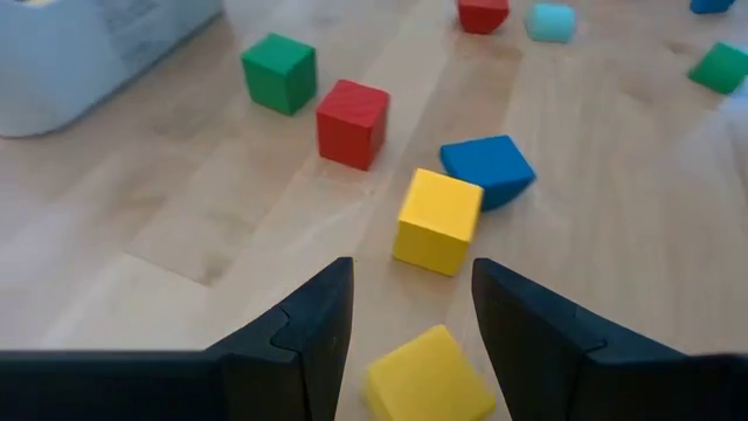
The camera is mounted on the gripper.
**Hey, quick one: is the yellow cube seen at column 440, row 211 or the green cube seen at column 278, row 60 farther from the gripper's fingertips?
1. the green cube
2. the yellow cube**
1

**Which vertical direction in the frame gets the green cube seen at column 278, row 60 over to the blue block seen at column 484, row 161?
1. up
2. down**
2

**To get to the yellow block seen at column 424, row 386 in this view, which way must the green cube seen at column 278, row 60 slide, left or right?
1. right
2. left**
1

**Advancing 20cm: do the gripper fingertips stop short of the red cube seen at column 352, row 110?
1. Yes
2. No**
2

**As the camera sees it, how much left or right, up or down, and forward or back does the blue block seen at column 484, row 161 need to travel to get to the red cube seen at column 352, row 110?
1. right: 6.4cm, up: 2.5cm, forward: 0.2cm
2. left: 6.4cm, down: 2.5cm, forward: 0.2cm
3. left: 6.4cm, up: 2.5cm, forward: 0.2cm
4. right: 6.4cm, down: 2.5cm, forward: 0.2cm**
3

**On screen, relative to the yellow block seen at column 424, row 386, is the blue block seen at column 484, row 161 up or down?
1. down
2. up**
2

